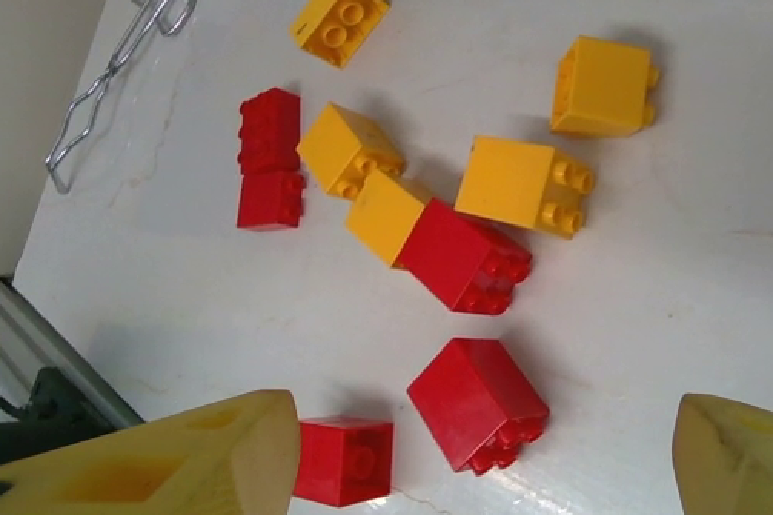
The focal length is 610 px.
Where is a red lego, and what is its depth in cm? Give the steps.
Location: (478, 406)
Edge pixels: (439, 353), (516, 459)
Apparent size = √((516 − 439)² + (459 − 353)²) = 131 px
Physical size ≈ 5.1 cm
Depth = focal length × physical size / apparent size = 610 × 5.1 / 131 = 23.7 cm
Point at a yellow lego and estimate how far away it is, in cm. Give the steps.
Location: (523, 183)
Edge pixels: (467, 169), (582, 198)
Apparent size = √((582 − 467)² + (198 − 169)²) = 119 px
Physical size ≈ 4.7 cm
Depth = focal length × physical size / apparent size = 610 × 4.7 / 119 = 24.1 cm
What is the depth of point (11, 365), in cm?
54.1
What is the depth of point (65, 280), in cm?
51.6
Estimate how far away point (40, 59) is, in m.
0.604
